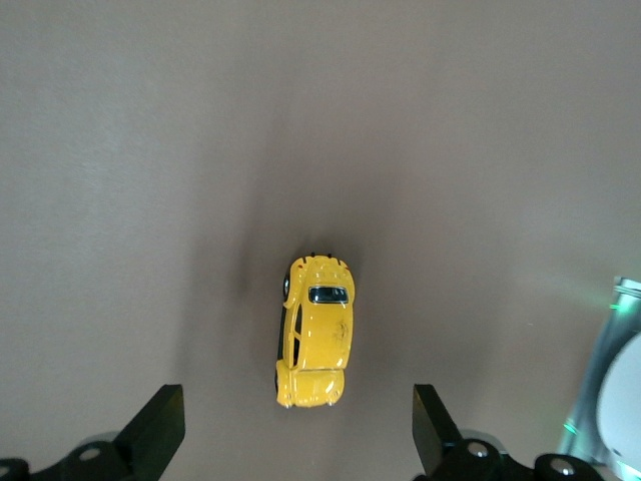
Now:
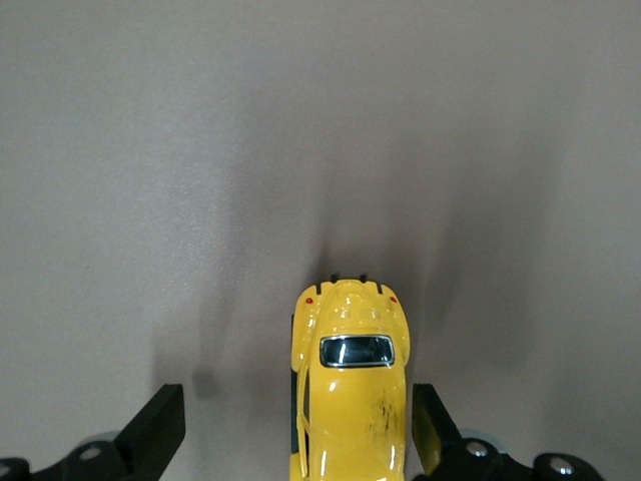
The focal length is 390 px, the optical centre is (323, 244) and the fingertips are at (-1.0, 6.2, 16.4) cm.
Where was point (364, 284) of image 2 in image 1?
[330, 258]
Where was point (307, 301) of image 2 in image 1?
[299, 266]
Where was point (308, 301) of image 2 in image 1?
[299, 266]
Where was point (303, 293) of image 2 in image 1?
[295, 261]
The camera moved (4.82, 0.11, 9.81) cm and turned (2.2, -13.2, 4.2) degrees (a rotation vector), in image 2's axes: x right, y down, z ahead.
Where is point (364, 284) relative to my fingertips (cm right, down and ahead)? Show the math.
In image 1: (330, 258)
Lens distortion: small
Corrected for the turn = (330, 258) rotated by (-2.2, 13.2, -4.2) degrees = (424, 270)
Shift in x = 424 - 364 = 60 px
Pixels from centre = 424 - 323 = 101 px
Depth = (focal length * move right - pixels from centre * move ahead) / shift = (390 * 4.82 - 101 * 9.81) / 60 = (1879.8 - 990.81) / 60 = 888.99 / 60 = 14.8 cm
Right of the camera = (x - centre x) * depth / focal length = (364 - 323) * 14.8 / 390 = 1.6 cm
Down from the camera = (y - centre y) * depth / focal length = (284 - 244) * 14.8 / 390 = 1.5 cm
Offset = (right, down, depth) - fingertips = (1.6, 1.5, 14.8) - (-1.0, 6.2, 16.4) = (2.6, -4.7, -1.6) cm
Between the fingers? no
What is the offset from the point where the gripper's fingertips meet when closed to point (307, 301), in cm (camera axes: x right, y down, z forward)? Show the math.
In image 1: (299, 266)
Lens distortion: small
Corrected for the turn = (299, 266) rotated by (-2.2, 13.2, -4.2) degrees = (392, 280)
Shift in x = 392 - 307 = 85 px
Pixels from centre = 392 - 323 = 69 px
Depth = (focal length * move right - pixels from centre * move ahead) / shift = (390 * 4.82 - 69 * 9.81) / 85 = (1879.8 - 676.89) / 85 = 1202.91 / 85 = 14.2 cm
Right of the camera = (x - centre x) * depth / focal length = (307 - 323) * 14.2 / 390 = -0.6 cm
Down from the camera = (y - centre y) * depth / focal length = (301 - 244) * 14.2 / 390 = 2.1 cm
Offset = (right, down, depth) - fingertips = (-0.6, 2.1, 14.2) - (-1.0, 6.2, 16.4) = (0.4, -4.1, -2.2) cm
Between the fingers? no
